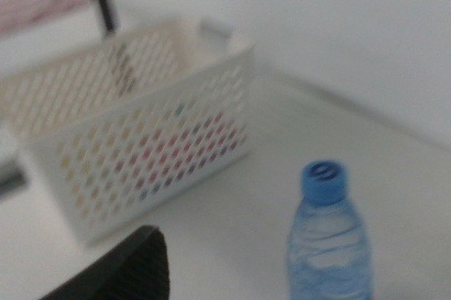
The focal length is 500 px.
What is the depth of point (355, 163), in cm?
61.6
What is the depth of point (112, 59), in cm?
64.1
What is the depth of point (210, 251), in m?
0.523
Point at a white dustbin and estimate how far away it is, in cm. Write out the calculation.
Location: (129, 117)
Opposite edges: (36, 166), (248, 41)
Apparent span = √((248 - 36)² + (166 - 41)²) = 246 px
Actual span ≈ 26.4 cm
Depth = focal length × actual span / apparent span = 500 × 26.4 / 246 = 53.7 cm
